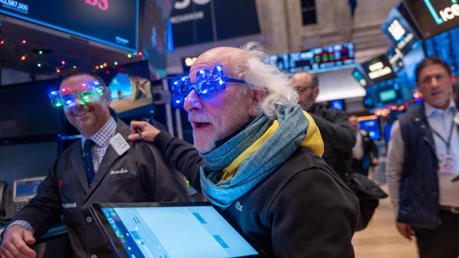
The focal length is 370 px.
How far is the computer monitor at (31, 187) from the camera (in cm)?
249.2
